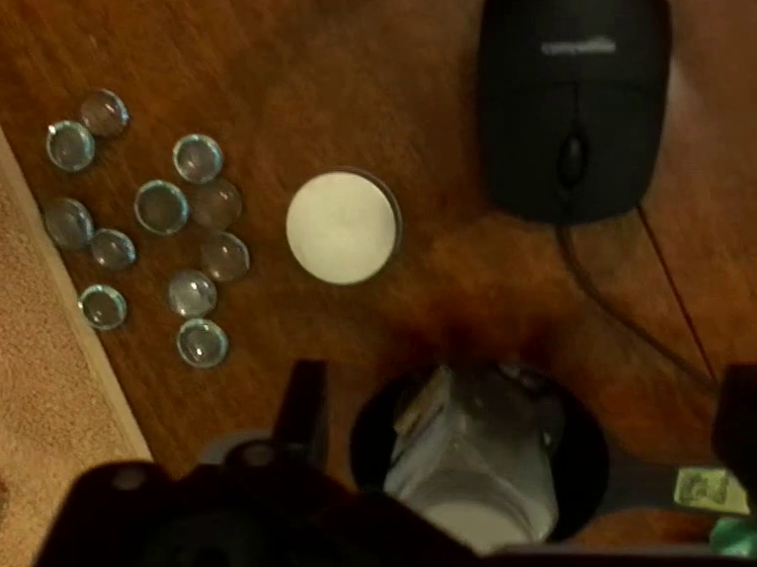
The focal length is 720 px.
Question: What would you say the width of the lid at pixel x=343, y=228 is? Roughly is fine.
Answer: Approx. 0.05 m.

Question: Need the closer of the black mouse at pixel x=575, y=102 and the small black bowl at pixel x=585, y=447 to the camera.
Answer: The black mouse.

